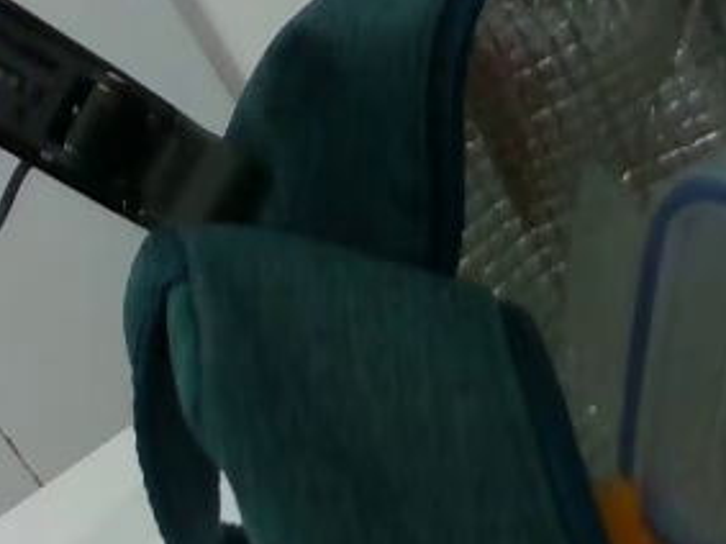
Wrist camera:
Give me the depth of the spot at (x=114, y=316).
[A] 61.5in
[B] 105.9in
A

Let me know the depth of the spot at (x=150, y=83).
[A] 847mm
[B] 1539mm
B

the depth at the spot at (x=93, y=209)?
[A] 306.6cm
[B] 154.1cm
B

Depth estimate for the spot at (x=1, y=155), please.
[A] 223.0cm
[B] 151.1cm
B

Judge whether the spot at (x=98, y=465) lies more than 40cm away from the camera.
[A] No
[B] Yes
B

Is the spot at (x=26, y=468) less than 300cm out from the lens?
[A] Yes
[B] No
A

